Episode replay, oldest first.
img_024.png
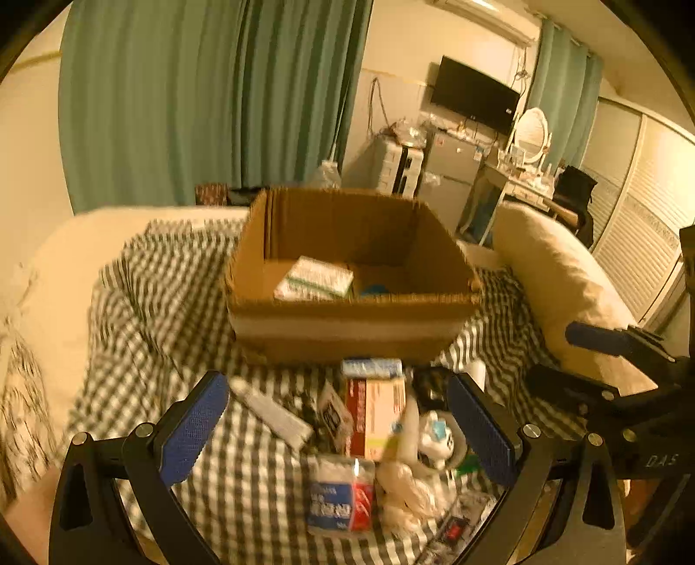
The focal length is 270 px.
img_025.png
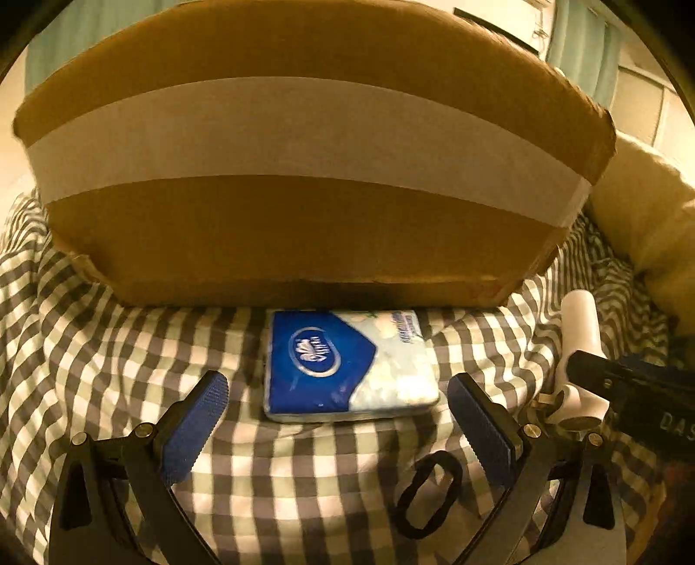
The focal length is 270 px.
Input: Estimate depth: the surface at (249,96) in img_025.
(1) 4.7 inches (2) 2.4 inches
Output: (2)
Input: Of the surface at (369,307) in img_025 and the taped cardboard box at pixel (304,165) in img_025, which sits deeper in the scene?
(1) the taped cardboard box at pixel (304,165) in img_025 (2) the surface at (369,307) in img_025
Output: (2)
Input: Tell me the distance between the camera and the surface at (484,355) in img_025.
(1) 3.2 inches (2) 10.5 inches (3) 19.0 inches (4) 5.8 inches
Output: (4)
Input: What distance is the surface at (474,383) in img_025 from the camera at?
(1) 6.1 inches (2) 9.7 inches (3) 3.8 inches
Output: (3)
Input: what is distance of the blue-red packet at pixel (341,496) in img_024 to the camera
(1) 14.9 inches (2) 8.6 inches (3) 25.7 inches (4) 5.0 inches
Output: (2)
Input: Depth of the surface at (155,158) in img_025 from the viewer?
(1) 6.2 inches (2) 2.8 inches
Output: (2)
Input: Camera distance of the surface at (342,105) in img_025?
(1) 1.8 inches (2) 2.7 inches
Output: (2)
